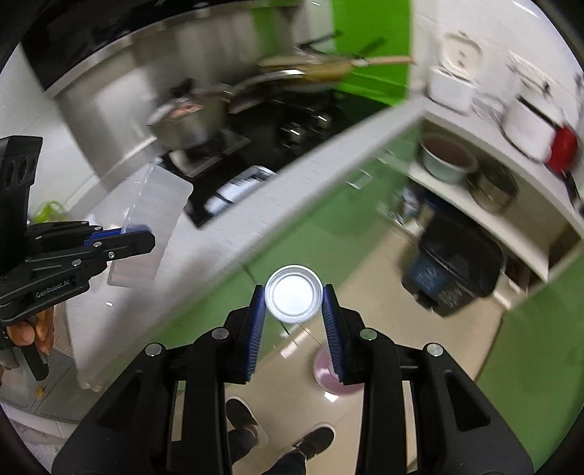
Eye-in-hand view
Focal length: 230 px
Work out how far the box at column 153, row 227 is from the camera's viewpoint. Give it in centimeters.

15.3 centimeters

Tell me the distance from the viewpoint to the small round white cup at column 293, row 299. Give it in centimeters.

11.7 centimeters

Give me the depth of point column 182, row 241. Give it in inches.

14.8 inches

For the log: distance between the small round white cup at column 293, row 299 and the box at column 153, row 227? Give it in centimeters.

12.2 centimeters

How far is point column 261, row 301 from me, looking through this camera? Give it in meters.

0.105 meters

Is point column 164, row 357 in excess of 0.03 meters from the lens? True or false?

true

